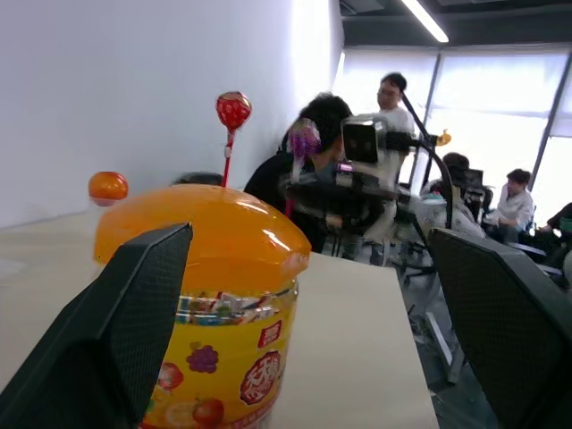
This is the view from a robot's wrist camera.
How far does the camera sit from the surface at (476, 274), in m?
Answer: Roughly 0.079 metres
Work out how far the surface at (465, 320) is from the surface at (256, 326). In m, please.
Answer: Roughly 0.154 metres
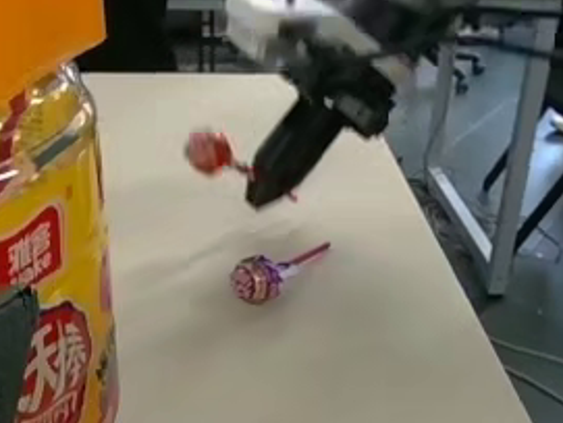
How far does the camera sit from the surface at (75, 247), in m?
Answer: Roughly 0.167 metres
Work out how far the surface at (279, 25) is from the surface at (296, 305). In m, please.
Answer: Roughly 0.152 metres
